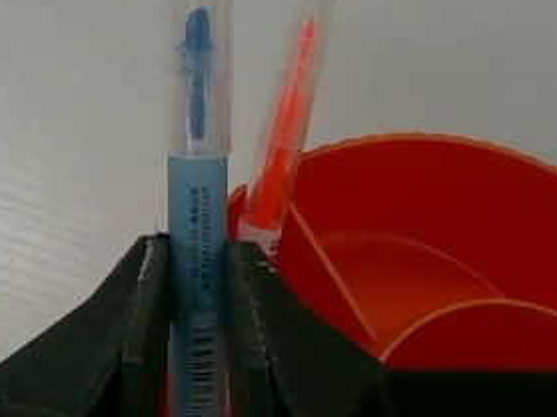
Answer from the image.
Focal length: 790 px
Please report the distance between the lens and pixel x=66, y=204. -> Approximately 0.263 m.
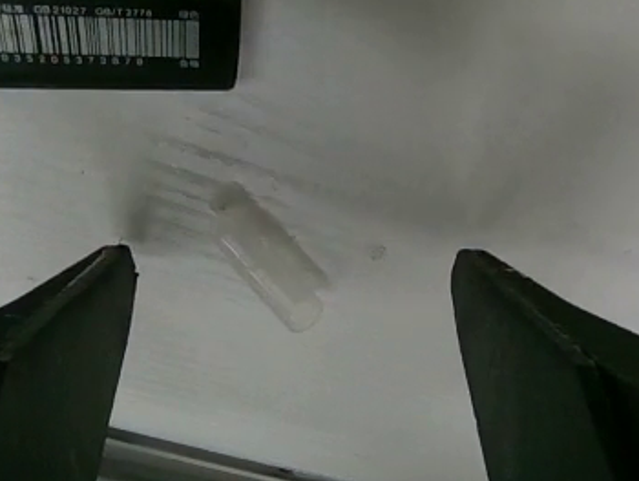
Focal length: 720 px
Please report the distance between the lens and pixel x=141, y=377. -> Approximately 0.188 m.
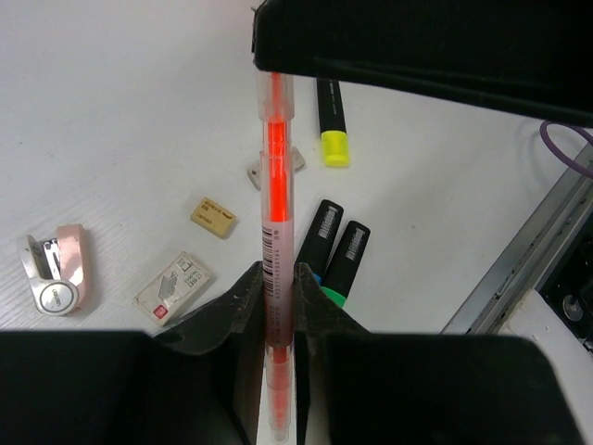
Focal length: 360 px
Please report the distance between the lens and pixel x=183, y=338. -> Approximately 0.072 m.
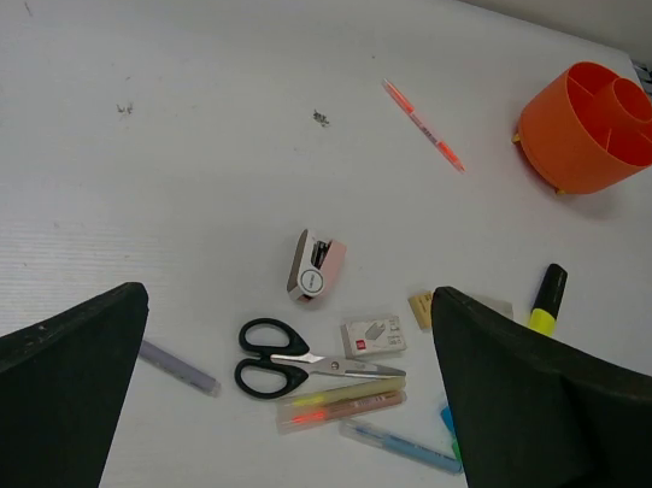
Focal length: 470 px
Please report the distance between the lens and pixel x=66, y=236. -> Approximately 0.361 m.
